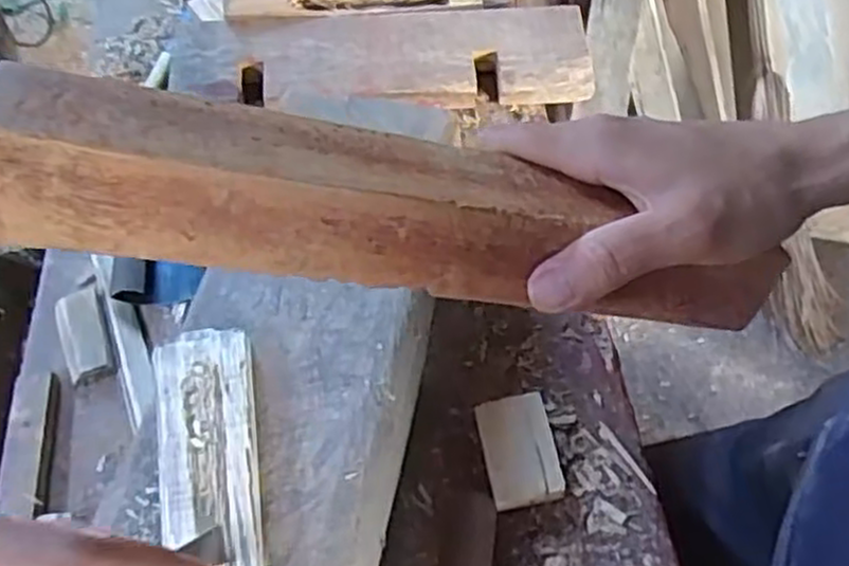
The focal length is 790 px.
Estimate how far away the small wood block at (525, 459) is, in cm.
58.7
